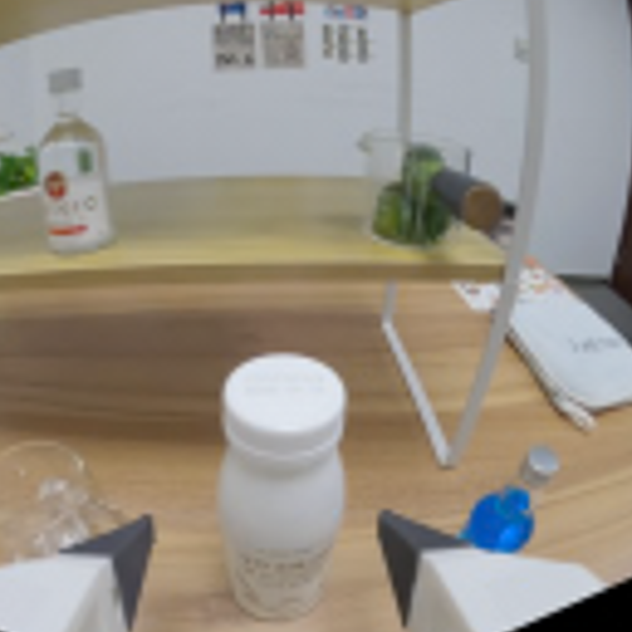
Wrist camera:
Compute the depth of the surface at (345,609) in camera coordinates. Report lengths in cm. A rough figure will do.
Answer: 20 centimetres
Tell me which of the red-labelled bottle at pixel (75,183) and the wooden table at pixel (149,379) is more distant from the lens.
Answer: The wooden table
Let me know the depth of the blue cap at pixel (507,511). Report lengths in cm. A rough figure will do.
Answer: 19 centimetres
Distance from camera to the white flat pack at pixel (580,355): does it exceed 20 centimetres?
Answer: Yes
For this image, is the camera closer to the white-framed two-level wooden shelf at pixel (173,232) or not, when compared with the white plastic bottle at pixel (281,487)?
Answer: No
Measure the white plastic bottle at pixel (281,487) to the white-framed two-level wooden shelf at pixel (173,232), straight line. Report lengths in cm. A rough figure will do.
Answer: 16 centimetres
